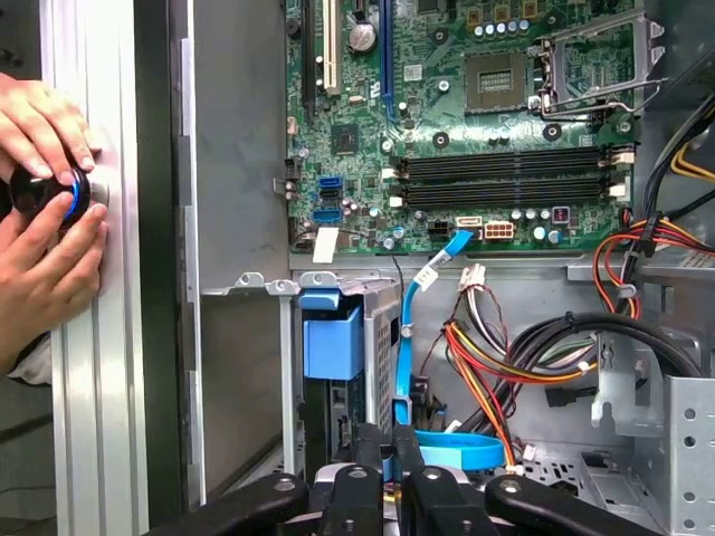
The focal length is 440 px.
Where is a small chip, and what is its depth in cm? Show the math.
Location: (346, 134)
Edges: (345, 125), (345, 154)
Size in pixels = 154 − 125 = 29 px
Real size ≈ 2.3 cm
Distance = focal length × real size / size in pixels = 440 × 2.3 / 29 = 34.9 cm
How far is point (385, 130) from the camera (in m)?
0.336
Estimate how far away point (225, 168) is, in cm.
27.8
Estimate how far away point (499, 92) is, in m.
0.312
